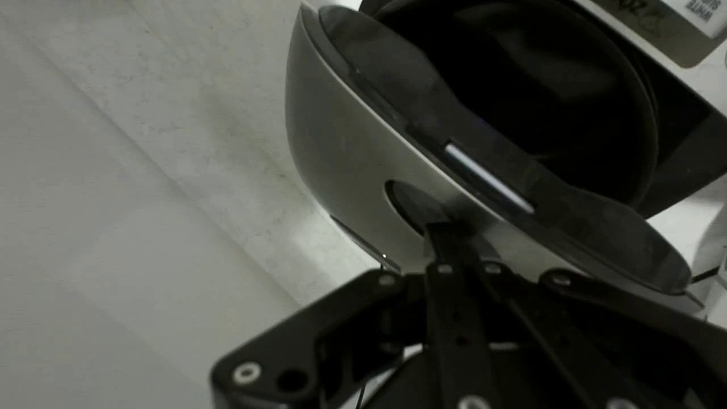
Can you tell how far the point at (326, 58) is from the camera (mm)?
168 millimeters
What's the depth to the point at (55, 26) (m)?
0.61 meters
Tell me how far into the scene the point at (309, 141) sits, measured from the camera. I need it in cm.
19 centimeters
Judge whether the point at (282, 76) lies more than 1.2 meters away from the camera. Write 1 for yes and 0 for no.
0
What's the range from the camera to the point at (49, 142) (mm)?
581 millimeters
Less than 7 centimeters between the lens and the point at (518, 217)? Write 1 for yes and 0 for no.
0
